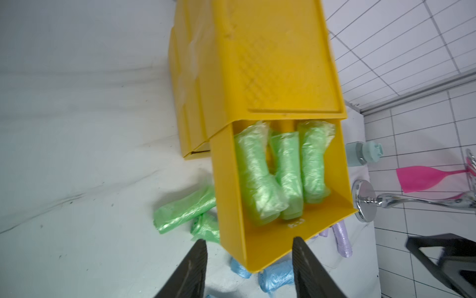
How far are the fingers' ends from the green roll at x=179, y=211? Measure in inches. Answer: 8.6 inches
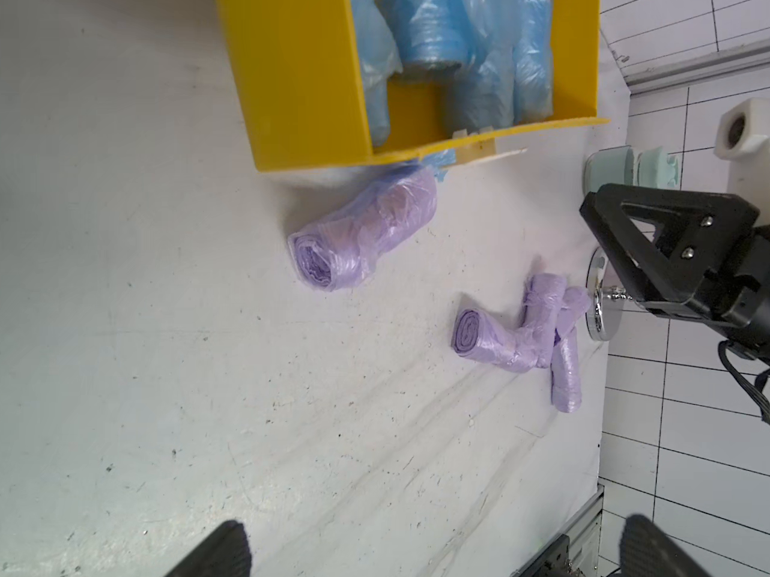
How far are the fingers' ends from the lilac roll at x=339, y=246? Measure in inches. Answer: 5.8 inches
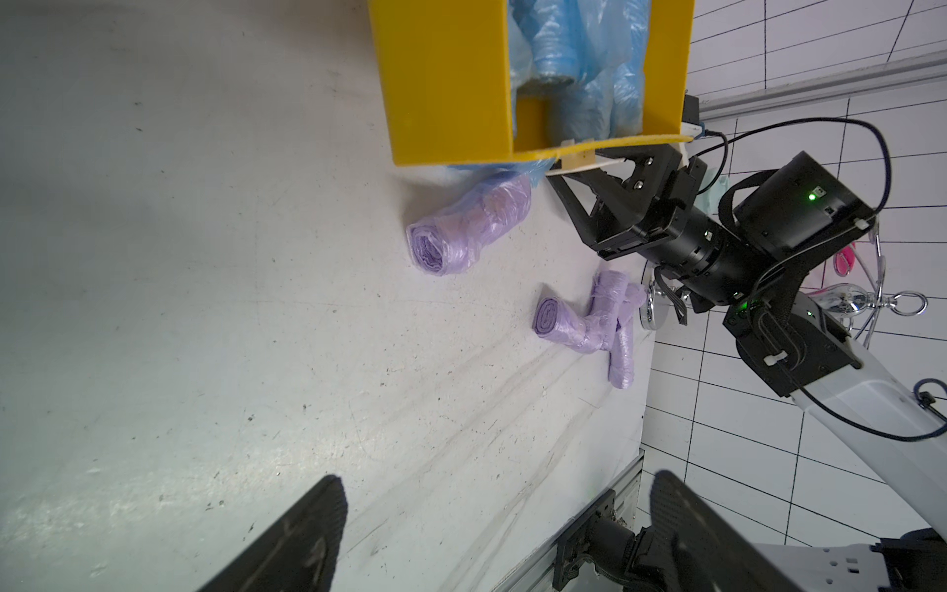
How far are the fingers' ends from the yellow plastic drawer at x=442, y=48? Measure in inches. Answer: 4.6 inches
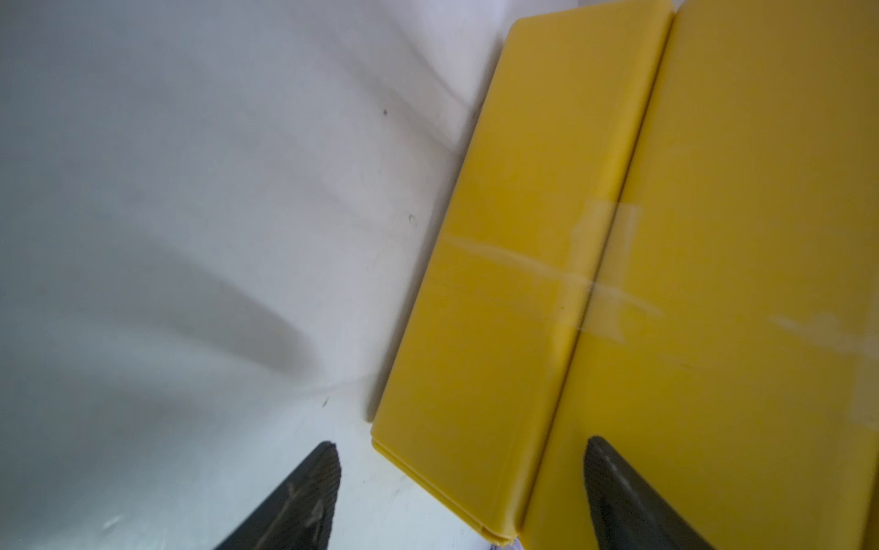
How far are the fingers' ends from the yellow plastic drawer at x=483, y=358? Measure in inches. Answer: 1.4 inches
